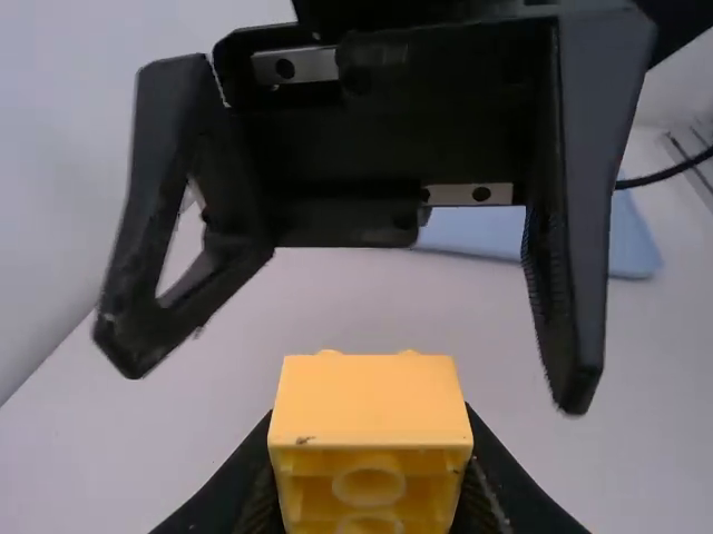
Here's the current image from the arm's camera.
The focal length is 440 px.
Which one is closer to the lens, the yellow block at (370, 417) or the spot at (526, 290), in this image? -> The yellow block at (370, 417)
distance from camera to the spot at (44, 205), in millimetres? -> 373 millimetres
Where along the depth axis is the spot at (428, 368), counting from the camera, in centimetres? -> 7.8 centimetres
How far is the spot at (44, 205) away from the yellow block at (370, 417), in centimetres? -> 42.1 centimetres
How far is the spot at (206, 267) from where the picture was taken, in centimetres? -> 11.6 centimetres
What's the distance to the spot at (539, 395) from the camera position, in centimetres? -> 35.6 centimetres
